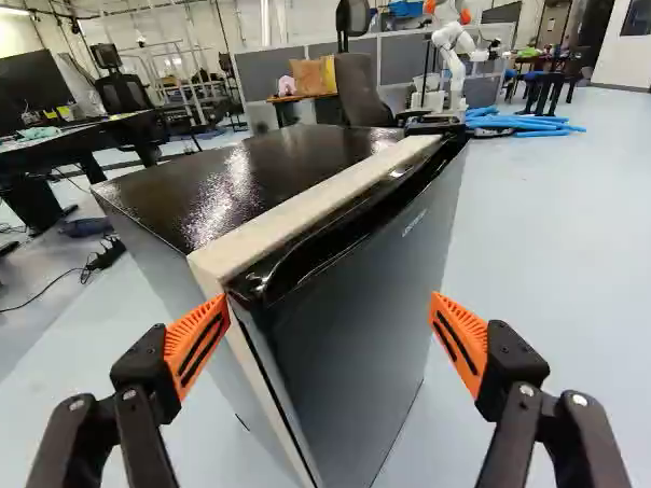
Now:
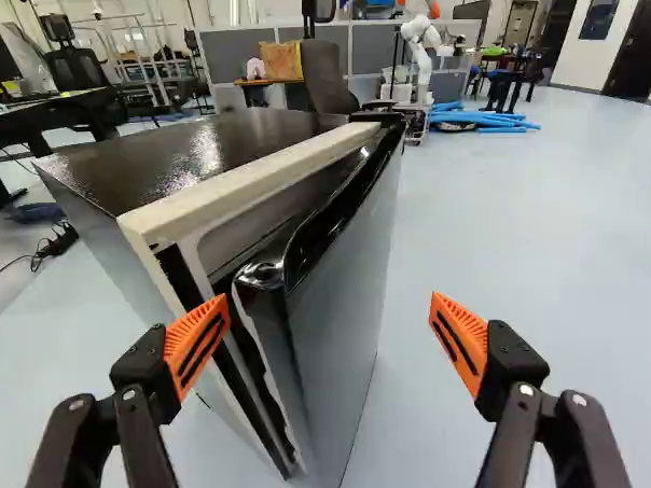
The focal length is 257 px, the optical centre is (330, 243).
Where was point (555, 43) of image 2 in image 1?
[594, 41]
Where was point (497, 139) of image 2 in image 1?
[537, 143]
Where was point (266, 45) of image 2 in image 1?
[298, 62]
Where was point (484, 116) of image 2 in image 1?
[522, 120]
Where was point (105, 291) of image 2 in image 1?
[147, 304]
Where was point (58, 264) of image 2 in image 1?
[106, 276]
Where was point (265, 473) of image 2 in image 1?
out of view
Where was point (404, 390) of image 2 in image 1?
[456, 423]
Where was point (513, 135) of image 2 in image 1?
[554, 138]
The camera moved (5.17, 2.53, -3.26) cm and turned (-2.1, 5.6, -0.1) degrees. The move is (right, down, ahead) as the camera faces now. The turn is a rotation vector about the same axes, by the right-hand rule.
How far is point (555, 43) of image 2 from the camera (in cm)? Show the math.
Match in image 1: (594, 41)
Lens distortion: too large to triangulate
Depth ≈ 662.8 cm
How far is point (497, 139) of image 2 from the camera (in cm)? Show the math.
Match in image 1: (537, 143)
Lens distortion: small
Corrected for the turn = (537, 143) rotated by (2.1, -5.6, 0.1) degrees = (501, 140)
Parallax in x = 501 - 497 = 4 px, too small to triangulate
Depth ≈ 306.2 cm
